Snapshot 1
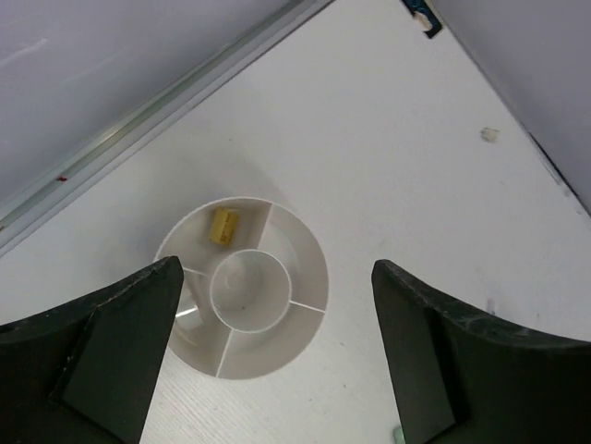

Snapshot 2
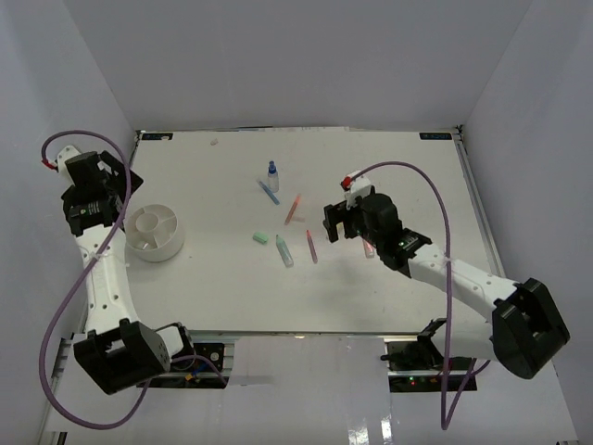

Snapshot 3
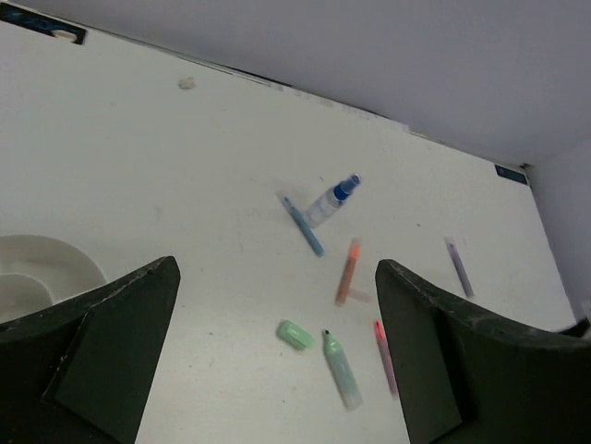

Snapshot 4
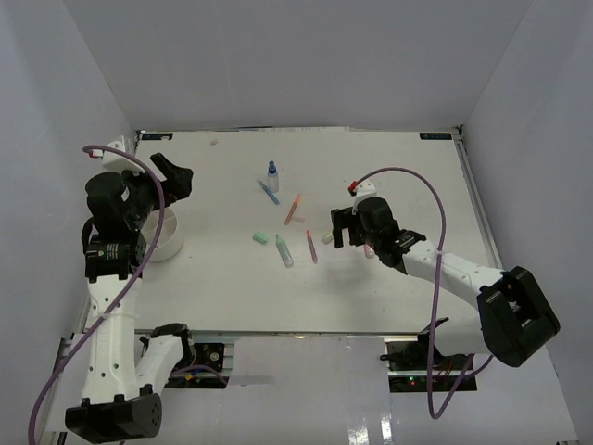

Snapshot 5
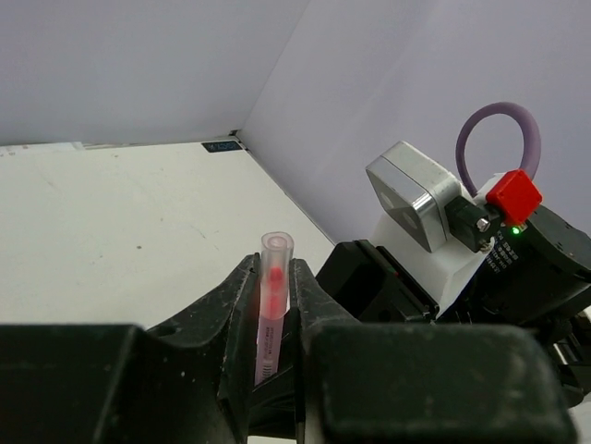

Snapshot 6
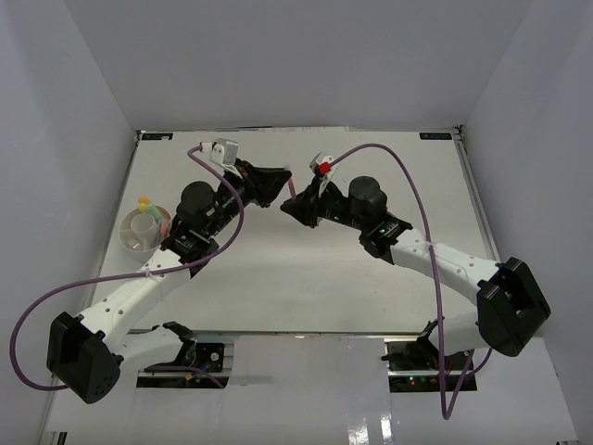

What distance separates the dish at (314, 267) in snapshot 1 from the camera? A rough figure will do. 33cm
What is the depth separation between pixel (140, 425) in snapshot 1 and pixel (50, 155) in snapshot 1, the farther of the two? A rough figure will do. 23cm
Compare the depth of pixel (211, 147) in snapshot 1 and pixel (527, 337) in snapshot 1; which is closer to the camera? Pixel (527, 337) in snapshot 1
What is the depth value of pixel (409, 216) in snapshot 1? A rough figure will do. 46cm
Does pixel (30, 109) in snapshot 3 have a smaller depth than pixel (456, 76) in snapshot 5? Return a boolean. True
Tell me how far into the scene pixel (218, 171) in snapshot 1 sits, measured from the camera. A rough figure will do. 39cm
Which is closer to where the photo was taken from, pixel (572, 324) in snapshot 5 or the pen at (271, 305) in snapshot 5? The pen at (271, 305) in snapshot 5
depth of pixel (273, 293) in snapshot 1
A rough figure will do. 29cm
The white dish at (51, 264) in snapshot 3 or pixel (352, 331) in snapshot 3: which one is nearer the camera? The white dish at (51, 264) in snapshot 3
